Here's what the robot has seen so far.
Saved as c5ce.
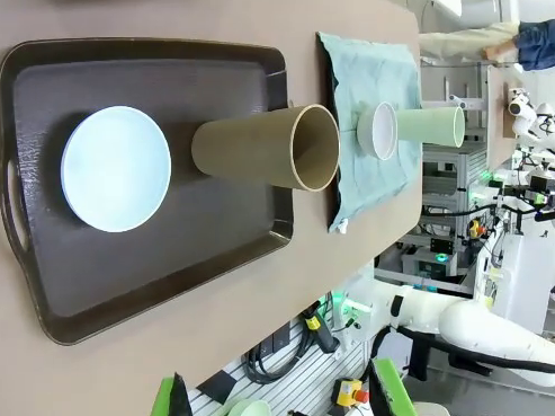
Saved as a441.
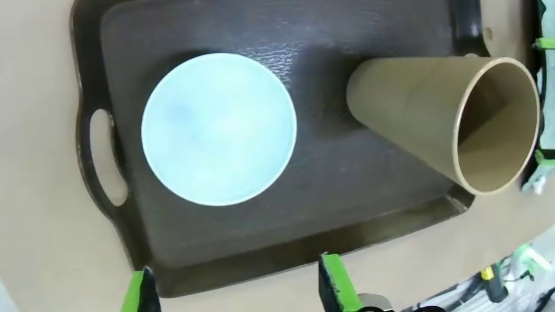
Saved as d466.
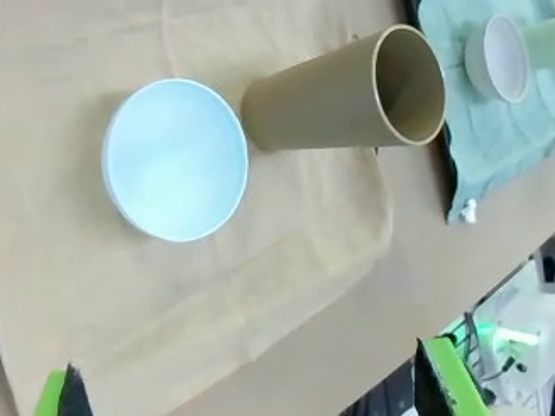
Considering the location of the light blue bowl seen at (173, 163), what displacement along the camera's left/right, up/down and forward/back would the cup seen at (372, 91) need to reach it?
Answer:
13.8 centimetres to the left; 4.8 centimetres down; 2.4 centimetres forward
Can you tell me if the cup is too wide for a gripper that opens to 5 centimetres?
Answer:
yes
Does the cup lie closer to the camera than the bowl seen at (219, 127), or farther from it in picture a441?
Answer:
closer
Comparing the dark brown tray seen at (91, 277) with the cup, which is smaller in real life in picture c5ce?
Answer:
the cup
